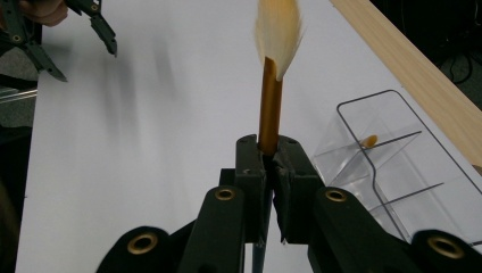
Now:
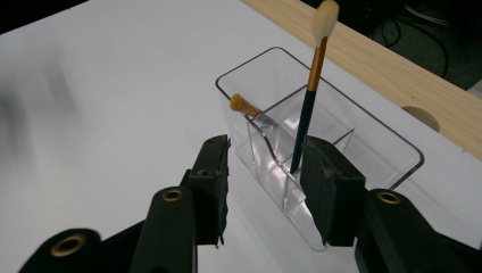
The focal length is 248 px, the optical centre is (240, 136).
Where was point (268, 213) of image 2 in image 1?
hidden
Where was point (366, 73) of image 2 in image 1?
[443, 121]
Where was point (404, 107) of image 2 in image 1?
[473, 165]
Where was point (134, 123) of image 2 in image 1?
[225, 105]
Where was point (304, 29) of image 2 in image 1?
[393, 58]
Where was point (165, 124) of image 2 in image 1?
[252, 114]
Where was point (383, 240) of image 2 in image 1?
on the gripper
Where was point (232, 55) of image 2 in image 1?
[322, 66]
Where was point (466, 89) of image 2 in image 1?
out of view
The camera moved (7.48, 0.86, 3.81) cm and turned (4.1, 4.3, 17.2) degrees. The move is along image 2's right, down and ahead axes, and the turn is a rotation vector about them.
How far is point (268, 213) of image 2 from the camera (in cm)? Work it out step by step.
Same point in image 1: hidden, so can't triangulate
Depth by eye ≈ 22.4 cm
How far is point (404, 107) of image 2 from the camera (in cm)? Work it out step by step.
Same point in image 1: (473, 165)
Lens distortion: small
Without the rotation = (473, 165) rotated by (-4.1, -4.3, -17.2) degrees = (441, 117)
Parallax in x = 441 - 404 = 37 px
Pixels from centre = 441 - 240 = 201 px
Depth = (focal length * move right - pixels from centre * move ahead) / parallax = (248 * 7.48 - 201 * 3.81) / 37 = (1855.04 - 765.81) / 37 = 1089.23 / 37 = 29.4 cm
